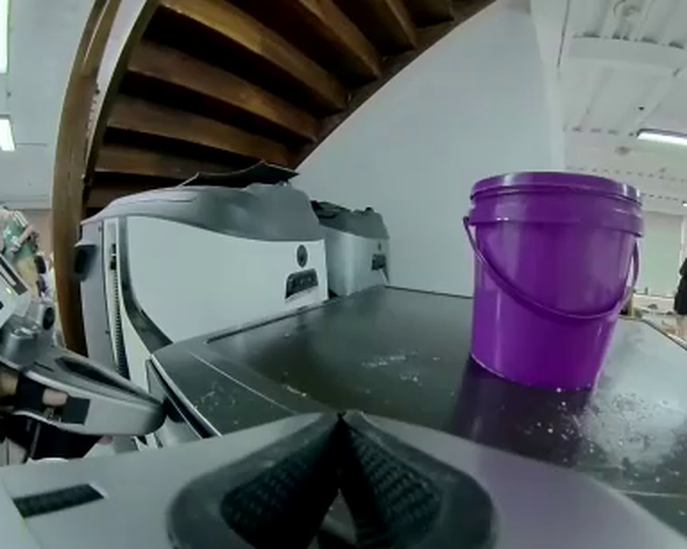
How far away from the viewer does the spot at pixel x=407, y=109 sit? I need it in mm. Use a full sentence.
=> The camera is separated from the spot at pixel x=407, y=109 by 1395 millimeters.
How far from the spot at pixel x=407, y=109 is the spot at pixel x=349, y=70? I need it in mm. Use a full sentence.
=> A string stretched from the spot at pixel x=349, y=70 to the spot at pixel x=407, y=109 would measure 399 millimeters.
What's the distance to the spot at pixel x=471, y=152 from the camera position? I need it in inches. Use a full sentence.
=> The camera is separated from the spot at pixel x=471, y=152 by 50.5 inches.
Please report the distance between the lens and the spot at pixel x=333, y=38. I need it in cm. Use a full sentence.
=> In camera coordinates, the spot at pixel x=333, y=38 has a depth of 105.7 centimeters.
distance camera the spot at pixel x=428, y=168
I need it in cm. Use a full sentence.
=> The z-distance from the camera to the spot at pixel x=428, y=168 is 139.8 centimeters.
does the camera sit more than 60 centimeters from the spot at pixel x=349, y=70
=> yep
